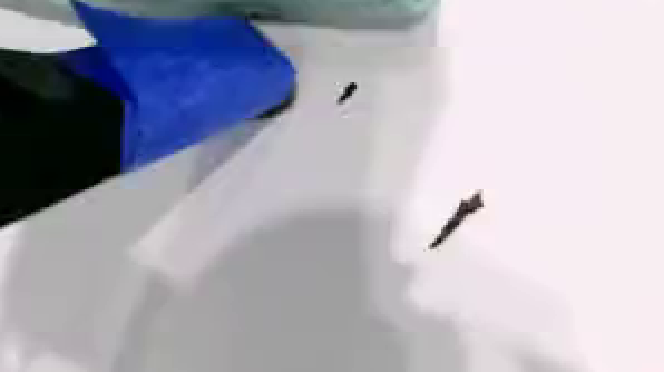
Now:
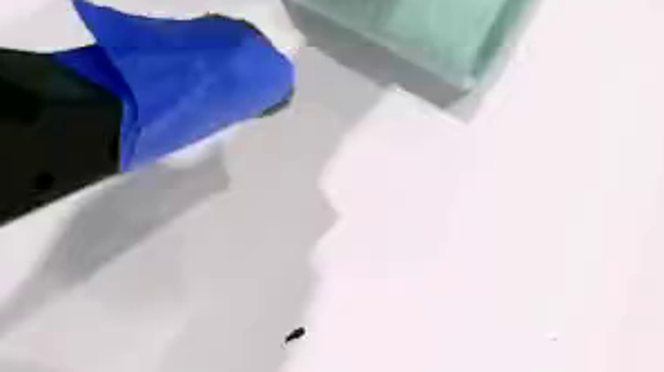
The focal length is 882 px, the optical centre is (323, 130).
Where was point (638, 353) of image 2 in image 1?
out of view
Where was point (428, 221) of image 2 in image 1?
out of view
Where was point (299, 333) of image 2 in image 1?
[353, 93]
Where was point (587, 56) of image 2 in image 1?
out of view
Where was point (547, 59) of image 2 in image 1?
out of view
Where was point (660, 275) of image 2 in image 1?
out of view
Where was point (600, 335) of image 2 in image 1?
out of view
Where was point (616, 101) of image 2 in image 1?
out of view
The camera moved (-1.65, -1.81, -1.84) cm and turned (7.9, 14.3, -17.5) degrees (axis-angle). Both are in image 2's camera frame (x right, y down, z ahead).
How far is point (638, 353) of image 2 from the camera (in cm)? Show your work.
Same point in image 1: out of view, so can't triangulate
Estimated depth ~ 9.4 cm
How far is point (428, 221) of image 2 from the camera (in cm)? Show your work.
Same point in image 1: out of view, so can't triangulate
Estimated depth ~ 10.4 cm
